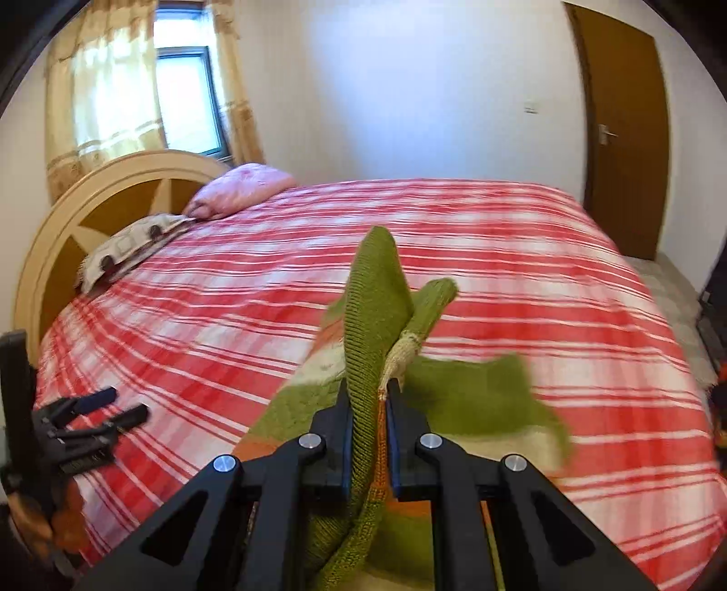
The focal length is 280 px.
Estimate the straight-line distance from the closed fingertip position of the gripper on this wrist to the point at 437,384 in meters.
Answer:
0.14

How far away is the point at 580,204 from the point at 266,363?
230.9 cm

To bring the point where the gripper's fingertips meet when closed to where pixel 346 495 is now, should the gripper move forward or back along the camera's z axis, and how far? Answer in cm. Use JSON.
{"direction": "back", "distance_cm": 6.7}

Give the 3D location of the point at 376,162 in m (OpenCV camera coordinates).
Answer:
(0.078, -1.185, 1.973)

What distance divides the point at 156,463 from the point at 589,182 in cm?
248.8

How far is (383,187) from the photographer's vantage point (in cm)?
108.7

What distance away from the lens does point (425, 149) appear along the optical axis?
179.4 centimetres

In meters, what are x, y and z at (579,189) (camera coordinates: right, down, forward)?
(1.596, -0.928, 1.485)

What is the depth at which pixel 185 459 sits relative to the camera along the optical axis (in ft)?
0.72

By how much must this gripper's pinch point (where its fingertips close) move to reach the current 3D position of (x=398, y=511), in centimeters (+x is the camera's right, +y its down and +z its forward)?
(2.2, 10.3, 3.1)

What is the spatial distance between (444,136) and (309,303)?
6.272 ft

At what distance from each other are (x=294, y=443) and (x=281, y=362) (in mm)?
267

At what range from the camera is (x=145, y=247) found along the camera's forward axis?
2.947 feet

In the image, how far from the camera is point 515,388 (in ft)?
0.72

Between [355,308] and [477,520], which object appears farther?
[355,308]

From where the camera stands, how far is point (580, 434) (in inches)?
7.09

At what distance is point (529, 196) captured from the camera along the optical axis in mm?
737

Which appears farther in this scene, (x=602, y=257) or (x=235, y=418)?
(x=602, y=257)

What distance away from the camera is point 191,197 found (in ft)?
4.43

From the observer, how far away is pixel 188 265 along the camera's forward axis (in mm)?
681

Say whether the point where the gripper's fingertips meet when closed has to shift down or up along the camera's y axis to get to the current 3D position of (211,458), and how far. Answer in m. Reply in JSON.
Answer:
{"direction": "down", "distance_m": 0.109}

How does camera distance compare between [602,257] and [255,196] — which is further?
[255,196]

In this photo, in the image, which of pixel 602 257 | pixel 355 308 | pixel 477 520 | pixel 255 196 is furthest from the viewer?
pixel 255 196

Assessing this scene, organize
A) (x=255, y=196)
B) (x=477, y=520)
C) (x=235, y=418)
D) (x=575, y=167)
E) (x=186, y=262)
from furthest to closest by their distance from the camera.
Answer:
(x=575, y=167), (x=255, y=196), (x=186, y=262), (x=235, y=418), (x=477, y=520)

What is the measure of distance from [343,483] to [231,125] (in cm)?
211.7

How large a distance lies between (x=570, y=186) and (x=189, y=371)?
7.727 ft

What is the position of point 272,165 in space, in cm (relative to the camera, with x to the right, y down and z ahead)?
(-78.5, -123.5, 201.5)
